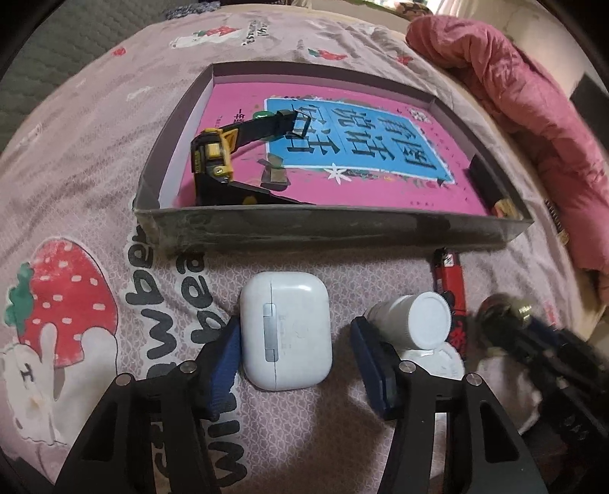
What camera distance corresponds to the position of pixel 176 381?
0.212ft

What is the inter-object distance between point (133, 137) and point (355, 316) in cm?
22.4

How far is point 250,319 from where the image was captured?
100 mm

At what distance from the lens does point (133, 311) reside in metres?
0.097

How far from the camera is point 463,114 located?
0.957 feet

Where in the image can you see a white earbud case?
[287, 331]

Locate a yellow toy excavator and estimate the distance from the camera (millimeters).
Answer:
(215, 152), 90 millimeters

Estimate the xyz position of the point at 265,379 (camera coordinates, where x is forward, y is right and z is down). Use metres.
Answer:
(0.094, -0.016, 0.053)

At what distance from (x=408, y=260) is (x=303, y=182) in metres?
0.083

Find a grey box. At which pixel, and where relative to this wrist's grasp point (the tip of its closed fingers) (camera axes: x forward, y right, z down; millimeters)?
[324, 228], offset (-18, 12, -50)

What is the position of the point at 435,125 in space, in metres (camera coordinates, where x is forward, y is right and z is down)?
(0.232, 0.176, -0.175)

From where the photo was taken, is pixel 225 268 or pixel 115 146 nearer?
pixel 225 268

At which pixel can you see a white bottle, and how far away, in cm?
(415,319), 8.5 cm

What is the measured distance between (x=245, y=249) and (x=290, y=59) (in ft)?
1.045

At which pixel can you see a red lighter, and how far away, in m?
[451, 274], 0.130 m

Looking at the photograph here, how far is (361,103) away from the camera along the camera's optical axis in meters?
0.219

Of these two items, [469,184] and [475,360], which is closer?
[475,360]

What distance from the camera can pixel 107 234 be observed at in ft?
0.361

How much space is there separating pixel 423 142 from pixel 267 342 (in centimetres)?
24.1

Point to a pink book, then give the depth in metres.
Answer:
[236, 106], 0.181 metres

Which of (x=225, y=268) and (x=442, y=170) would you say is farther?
(x=442, y=170)

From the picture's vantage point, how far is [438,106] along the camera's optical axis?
0.772 ft

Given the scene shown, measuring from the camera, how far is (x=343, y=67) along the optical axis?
0.885ft
